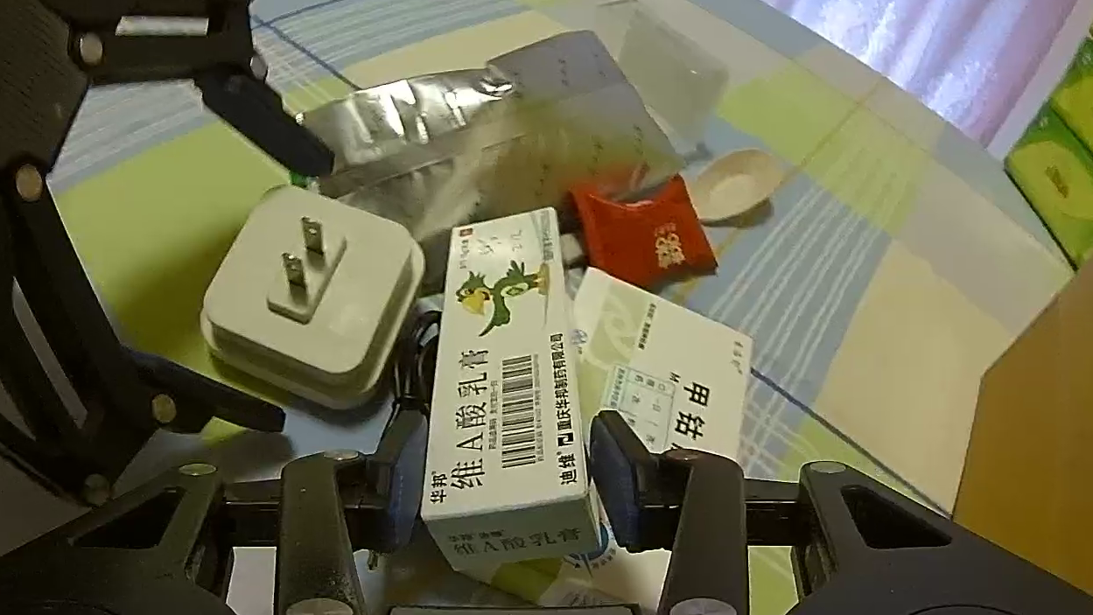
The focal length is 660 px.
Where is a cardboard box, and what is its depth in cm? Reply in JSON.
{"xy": [504, 467], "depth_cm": 12.0}
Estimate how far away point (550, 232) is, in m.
0.168
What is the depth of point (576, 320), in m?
0.220
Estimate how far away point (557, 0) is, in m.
0.451
